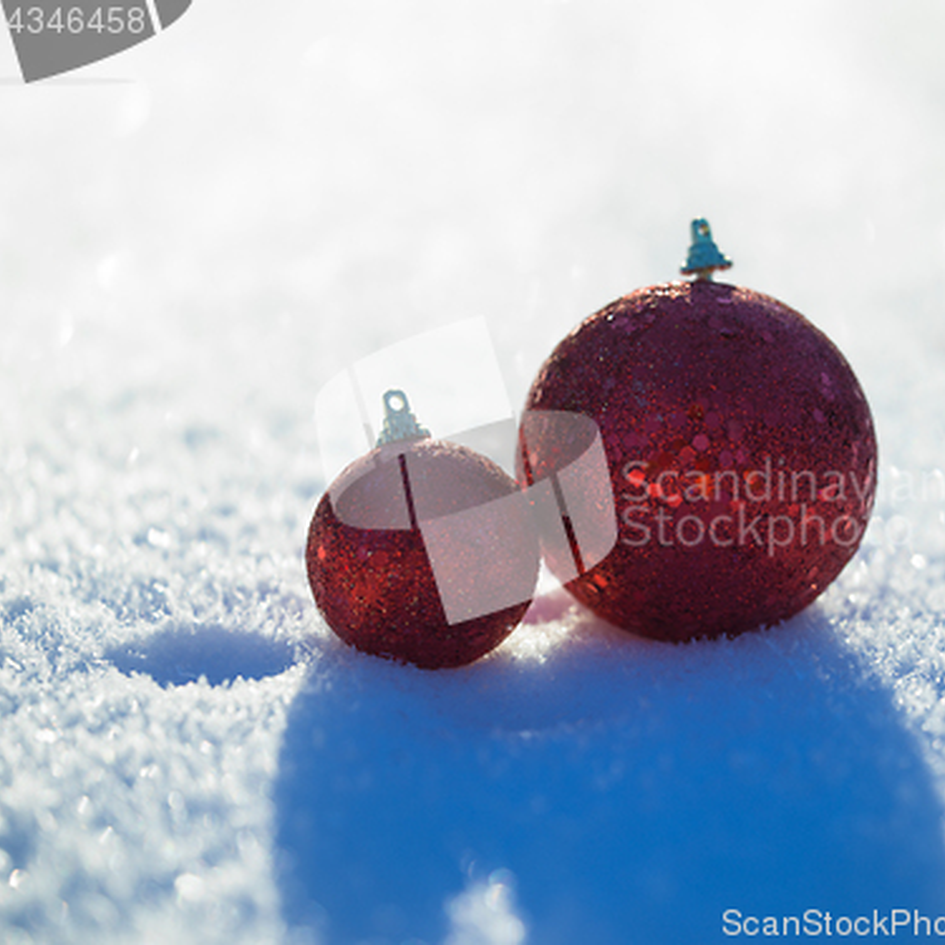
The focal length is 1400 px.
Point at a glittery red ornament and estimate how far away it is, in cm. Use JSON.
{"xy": [711, 454], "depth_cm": 22.9}
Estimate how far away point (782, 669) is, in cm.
23.8
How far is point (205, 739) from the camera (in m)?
0.217
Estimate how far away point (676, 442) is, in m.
0.229
